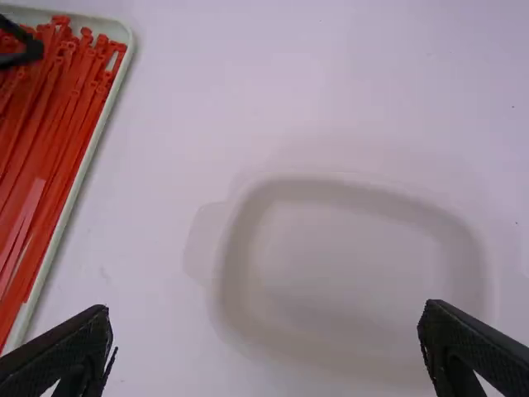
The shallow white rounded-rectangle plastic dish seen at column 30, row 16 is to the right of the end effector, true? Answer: No.
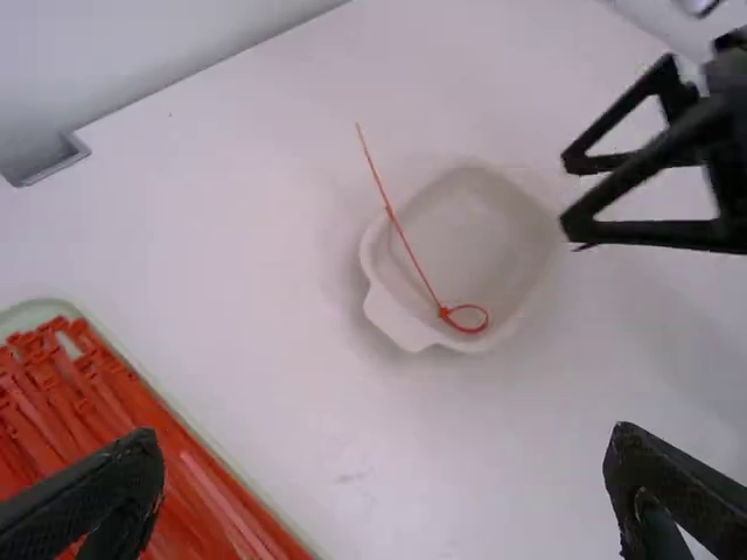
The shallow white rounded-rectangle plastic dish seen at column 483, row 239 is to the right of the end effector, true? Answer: Yes.
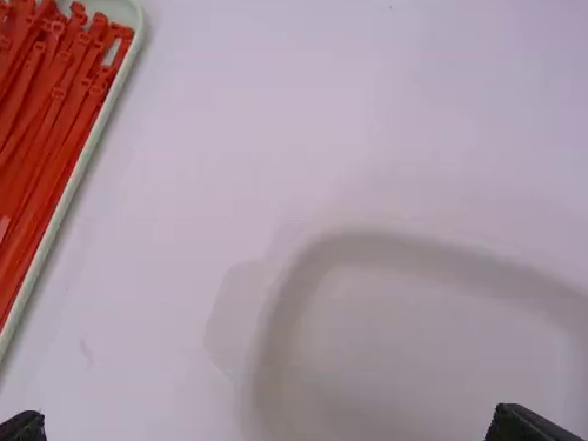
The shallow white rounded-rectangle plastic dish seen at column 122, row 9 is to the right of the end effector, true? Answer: No.
